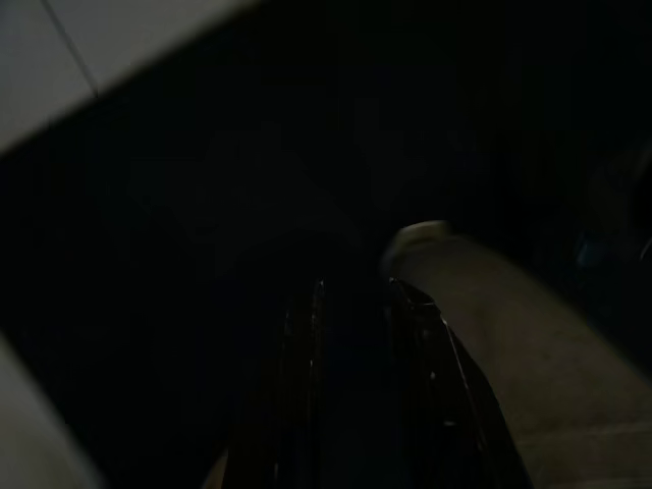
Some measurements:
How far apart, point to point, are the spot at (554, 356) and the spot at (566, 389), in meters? roughly 0.012 meters
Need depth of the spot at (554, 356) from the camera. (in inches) roughly 4.4 inches
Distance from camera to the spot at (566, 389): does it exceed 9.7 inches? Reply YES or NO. NO
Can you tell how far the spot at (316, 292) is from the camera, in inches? roughly 3.9 inches
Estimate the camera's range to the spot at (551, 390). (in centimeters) roughly 10.2 centimeters
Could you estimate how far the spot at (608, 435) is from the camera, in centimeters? roughly 8.7 centimeters
